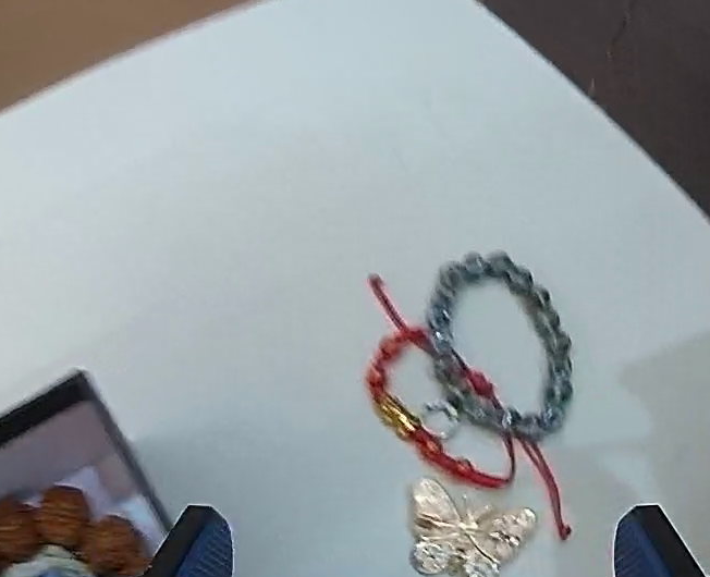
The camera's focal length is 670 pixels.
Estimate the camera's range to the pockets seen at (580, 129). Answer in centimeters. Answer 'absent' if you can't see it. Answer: absent
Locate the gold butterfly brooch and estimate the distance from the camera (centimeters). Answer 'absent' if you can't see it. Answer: (469, 530), 20.4cm
